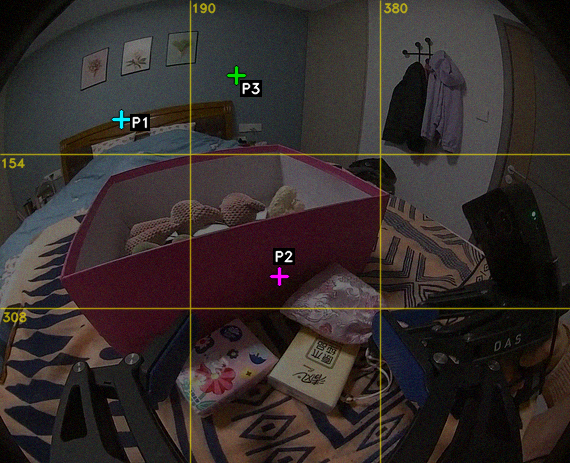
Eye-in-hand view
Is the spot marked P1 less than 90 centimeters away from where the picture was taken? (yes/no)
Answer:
no
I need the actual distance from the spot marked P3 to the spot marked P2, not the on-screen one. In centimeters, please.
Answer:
232.9
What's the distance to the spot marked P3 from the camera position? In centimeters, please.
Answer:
161.9
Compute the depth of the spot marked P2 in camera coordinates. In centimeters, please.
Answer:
18.2
